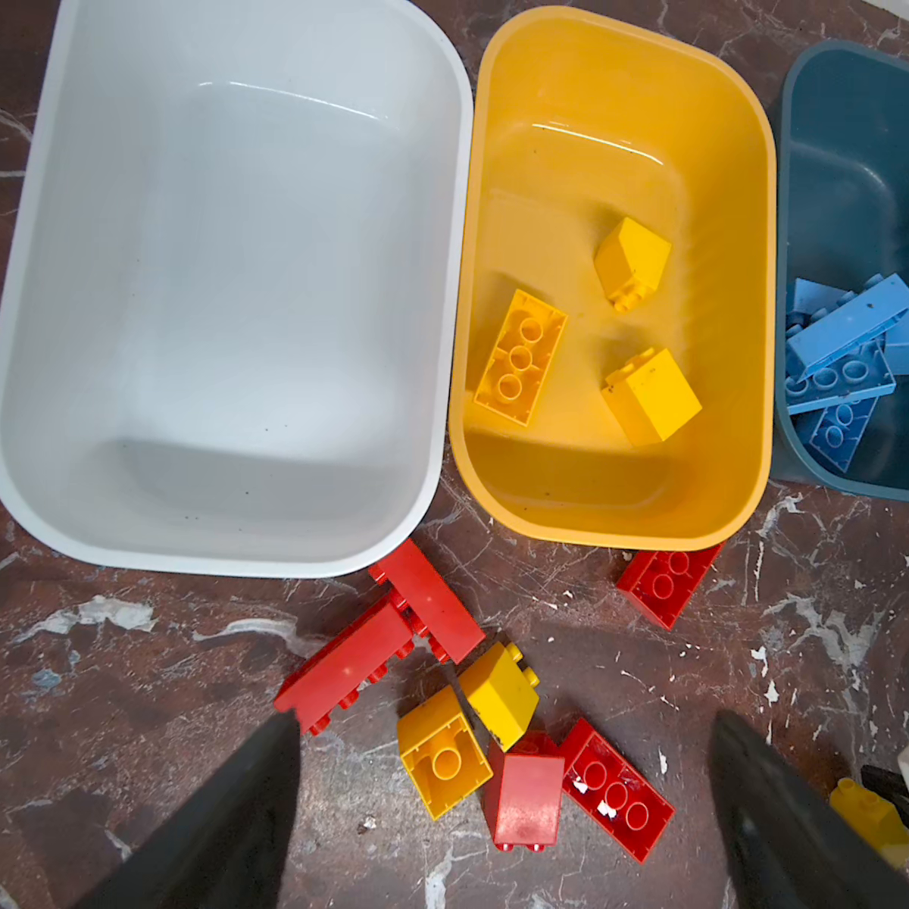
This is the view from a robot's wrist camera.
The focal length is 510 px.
<question>Looking from the camera, where would a wedge on the yellow brick near (442, 759) stop it from drifting sideways into the marble, right or left?</question>
<answer>left</answer>
<question>Sliding the yellow brick near (442, 759) straight sideways in the image until it meets the marble, which direction would it travel: left or right?</question>
<answer>left</answer>
<question>For a grab at the centre of this view, which way should the robot correct to get the yellow lego near (650, 395), left or right?</question>
<answer>right</answer>
<question>Sweeping upward from the bottom border of the picture, would the yellow lego near (650, 395) be reached after the marble?</question>
<answer>yes</answer>
<question>If this photo were placed immediately to the left of another photo, would the white tub near (220, 376) be closer to the join than to this photo's outer edge?</question>
<answer>no</answer>
<question>A graduated filter darkens the photo progressively toward its top edge. Which of the yellow lego near (650, 395) or the marble gets darkened more?</question>
<answer>the yellow lego</answer>
